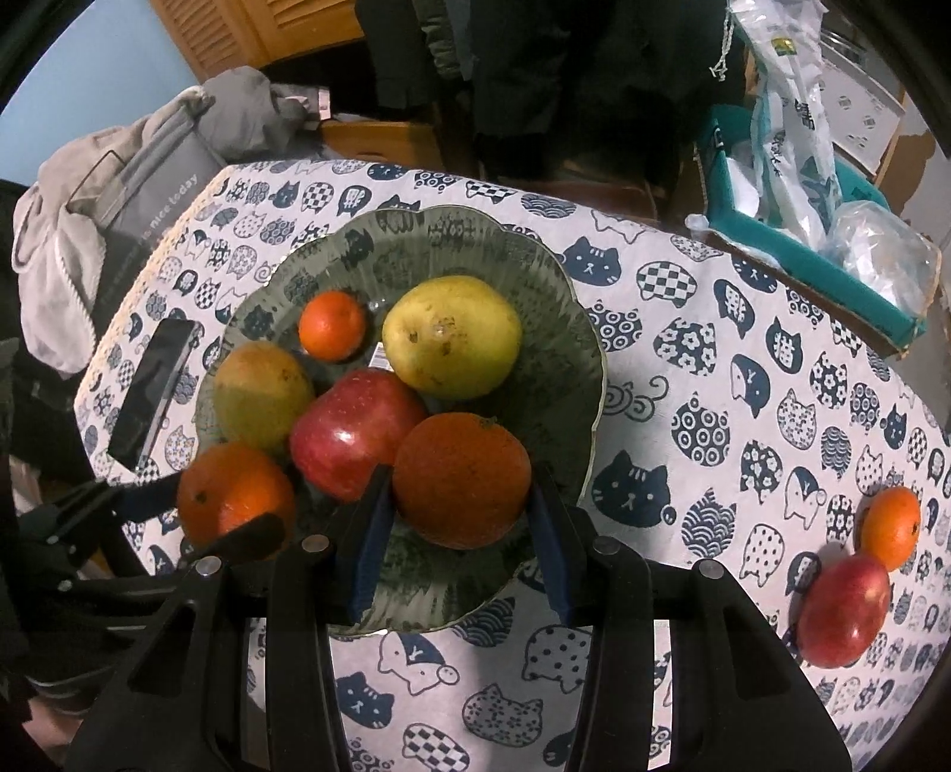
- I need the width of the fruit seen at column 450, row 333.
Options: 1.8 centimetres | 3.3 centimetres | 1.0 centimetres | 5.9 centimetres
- 5.9 centimetres
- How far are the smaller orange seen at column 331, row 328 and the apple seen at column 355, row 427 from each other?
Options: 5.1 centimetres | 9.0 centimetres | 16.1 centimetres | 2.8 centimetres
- 9.0 centimetres
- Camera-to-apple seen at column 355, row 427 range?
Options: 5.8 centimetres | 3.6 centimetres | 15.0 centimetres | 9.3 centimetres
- 15.0 centimetres
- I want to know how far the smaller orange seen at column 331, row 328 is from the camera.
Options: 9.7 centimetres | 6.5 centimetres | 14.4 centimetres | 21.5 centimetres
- 21.5 centimetres
